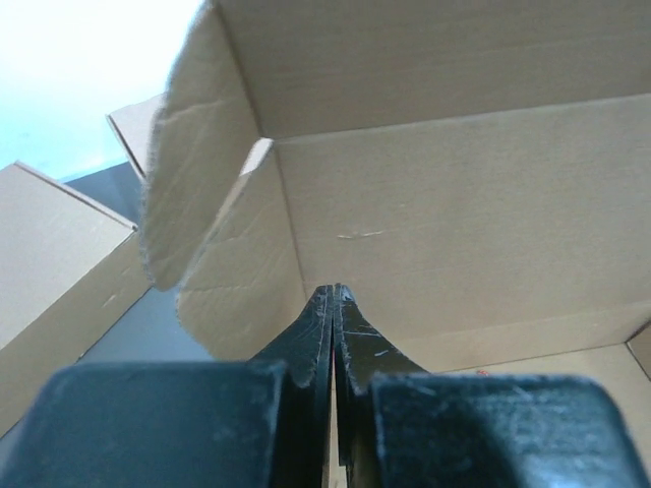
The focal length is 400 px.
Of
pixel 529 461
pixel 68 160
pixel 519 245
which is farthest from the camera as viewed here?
pixel 68 160

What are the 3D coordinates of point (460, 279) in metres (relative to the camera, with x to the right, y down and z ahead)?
(0.068, 0.018, 0.207)

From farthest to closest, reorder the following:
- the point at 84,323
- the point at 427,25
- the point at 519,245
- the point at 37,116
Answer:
the point at 37,116 > the point at 84,323 > the point at 519,245 > the point at 427,25

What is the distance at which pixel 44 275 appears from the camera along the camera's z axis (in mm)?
311

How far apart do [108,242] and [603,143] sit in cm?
34.1

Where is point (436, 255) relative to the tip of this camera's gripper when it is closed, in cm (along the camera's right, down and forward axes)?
(5.0, -1.4, 4.0)

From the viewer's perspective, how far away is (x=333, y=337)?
0.318 feet

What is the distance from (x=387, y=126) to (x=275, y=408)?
0.113m

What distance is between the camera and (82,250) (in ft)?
1.066

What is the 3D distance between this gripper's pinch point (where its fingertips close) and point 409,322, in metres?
0.105

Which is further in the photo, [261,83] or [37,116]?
[37,116]

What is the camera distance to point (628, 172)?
15.8cm

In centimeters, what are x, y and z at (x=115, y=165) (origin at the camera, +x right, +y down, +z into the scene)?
(-26.4, -9.8, 48.3)

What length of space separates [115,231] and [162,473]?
1.154 ft

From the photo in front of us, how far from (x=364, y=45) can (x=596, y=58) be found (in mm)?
71

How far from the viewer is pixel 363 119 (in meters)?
0.128

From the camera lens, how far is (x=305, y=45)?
0.104 m

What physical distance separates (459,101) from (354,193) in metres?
0.049

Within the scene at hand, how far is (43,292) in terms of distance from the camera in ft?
0.989

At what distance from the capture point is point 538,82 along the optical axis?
12.2 centimetres

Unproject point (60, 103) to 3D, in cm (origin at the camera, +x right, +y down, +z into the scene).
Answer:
(-30.3, -15.9, 44.1)

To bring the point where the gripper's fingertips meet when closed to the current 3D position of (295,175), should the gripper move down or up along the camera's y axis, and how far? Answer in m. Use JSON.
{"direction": "up", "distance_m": 0.044}

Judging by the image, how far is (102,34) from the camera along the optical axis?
0.416m

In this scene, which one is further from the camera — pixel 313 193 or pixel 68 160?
pixel 68 160

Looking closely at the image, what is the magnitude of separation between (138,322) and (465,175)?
314 mm

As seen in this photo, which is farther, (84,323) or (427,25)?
(84,323)

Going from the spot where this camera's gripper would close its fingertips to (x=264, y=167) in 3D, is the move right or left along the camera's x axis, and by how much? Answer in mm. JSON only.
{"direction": "left", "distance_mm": 23}
